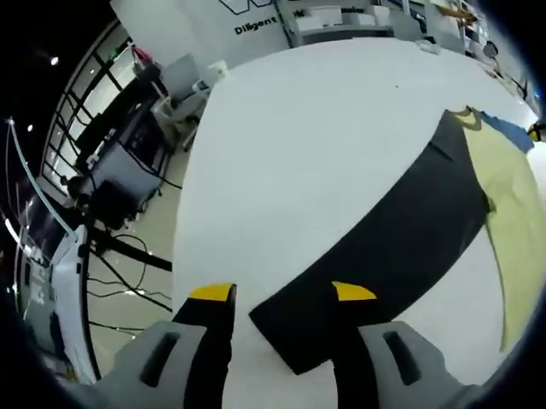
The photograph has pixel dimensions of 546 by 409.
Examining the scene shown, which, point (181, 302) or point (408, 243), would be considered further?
point (181, 302)

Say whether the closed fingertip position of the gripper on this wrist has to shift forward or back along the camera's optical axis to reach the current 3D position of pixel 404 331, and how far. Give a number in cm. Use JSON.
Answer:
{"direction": "back", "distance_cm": 7.7}

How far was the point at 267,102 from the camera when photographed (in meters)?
0.370

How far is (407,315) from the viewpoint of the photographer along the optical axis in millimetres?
119

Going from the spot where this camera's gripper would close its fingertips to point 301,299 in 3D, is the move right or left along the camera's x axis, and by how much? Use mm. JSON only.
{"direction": "right", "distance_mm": 28}

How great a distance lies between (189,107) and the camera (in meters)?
1.488

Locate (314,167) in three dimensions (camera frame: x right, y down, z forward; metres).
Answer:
(0.052, -0.050, 0.240)

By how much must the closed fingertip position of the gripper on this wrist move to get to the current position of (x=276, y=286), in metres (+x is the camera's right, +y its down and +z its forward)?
(0.003, 0.038, 0.055)

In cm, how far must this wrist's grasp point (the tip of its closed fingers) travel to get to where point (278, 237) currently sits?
8.4

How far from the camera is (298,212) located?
215mm

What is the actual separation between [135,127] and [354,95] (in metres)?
1.966

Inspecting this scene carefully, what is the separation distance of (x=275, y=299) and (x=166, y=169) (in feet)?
7.068

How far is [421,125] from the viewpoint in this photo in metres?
0.215

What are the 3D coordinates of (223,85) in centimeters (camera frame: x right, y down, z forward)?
(-19.6, -44.4, 55.2)

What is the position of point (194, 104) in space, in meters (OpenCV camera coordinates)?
(-0.816, -1.001, 1.483)

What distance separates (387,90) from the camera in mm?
281

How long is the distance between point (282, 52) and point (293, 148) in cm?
70.7

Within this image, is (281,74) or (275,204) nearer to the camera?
(275,204)

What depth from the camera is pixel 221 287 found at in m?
0.097

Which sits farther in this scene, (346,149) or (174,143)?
(174,143)

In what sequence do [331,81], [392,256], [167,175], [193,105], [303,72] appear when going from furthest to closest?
1. [167,175]
2. [193,105]
3. [303,72]
4. [331,81]
5. [392,256]

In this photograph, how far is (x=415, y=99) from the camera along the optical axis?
0.815 feet

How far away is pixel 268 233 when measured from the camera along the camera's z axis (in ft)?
0.700

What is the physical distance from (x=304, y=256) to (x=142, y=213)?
206.7cm

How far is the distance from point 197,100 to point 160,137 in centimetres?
65.7

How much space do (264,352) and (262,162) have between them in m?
0.258

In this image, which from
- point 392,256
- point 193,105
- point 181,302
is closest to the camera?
point 392,256
